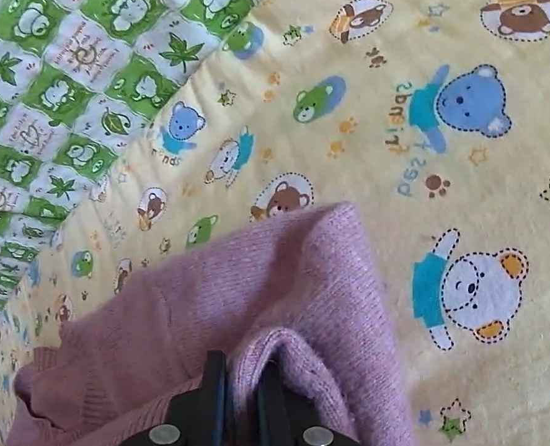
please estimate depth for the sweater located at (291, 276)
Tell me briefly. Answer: Somewhere near 0.123 meters.
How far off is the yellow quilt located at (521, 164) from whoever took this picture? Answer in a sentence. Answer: I'd estimate 0.093 meters.
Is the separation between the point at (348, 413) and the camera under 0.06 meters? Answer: No
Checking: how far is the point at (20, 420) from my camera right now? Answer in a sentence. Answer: I'd estimate 0.302 meters.
